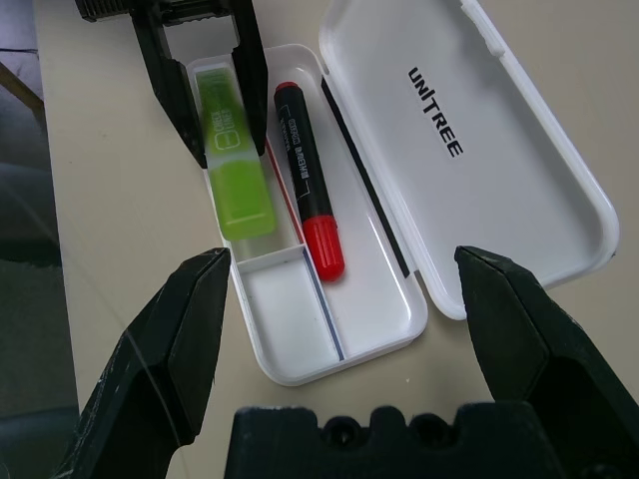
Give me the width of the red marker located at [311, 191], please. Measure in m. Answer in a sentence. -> To grasp the red marker located at [311, 191], the gripper must open about 0.017 metres.
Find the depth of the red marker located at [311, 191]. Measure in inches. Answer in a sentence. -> The depth of the red marker located at [311, 191] is 8.4 inches.
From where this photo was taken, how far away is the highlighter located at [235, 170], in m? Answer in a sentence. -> The camera is separated from the highlighter located at [235, 170] by 0.189 metres.
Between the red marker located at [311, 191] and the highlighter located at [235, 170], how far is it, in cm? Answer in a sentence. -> The distance separating the highlighter located at [235, 170] and the red marker located at [311, 191] is roughly 4.4 centimetres.
